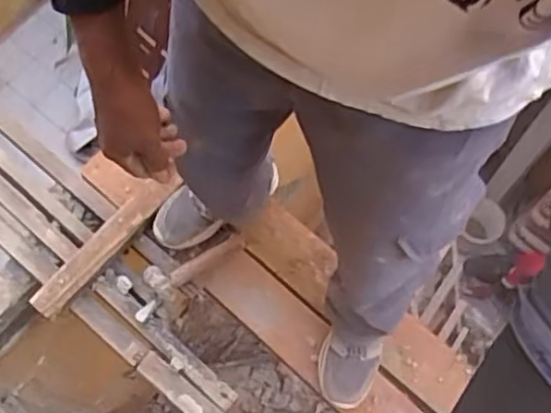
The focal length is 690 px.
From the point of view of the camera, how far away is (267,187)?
1.41 meters

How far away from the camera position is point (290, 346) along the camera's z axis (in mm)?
1382

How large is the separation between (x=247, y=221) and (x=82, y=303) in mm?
370

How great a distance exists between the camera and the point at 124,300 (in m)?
1.35

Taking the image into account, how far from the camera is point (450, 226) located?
865 mm

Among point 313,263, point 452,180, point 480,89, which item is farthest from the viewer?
point 313,263

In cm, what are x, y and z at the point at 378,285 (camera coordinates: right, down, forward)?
(14.1, 10.9, 96.2)

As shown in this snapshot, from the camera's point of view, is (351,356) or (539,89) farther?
(351,356)

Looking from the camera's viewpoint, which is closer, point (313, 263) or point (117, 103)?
point (117, 103)

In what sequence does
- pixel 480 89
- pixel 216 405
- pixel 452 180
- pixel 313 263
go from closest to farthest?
pixel 480 89, pixel 452 180, pixel 216 405, pixel 313 263

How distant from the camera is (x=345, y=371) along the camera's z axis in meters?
1.33

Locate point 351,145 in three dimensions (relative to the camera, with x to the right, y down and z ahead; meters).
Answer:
(0.076, -0.062, 0.723)

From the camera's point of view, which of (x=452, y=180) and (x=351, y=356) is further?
(x=351, y=356)

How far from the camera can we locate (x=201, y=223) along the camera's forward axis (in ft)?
4.52

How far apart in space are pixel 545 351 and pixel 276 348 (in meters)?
1.04

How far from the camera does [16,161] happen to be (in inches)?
57.06

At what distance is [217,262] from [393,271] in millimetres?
536

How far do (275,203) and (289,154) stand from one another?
11.0cm

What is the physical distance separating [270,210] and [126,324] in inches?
14.57

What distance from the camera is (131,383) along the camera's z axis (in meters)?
2.75

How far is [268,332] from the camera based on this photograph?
1.38m

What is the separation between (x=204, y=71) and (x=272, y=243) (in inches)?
26.94

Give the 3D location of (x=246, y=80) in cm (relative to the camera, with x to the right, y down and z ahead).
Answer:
(-3.3, -14.2, 79.3)
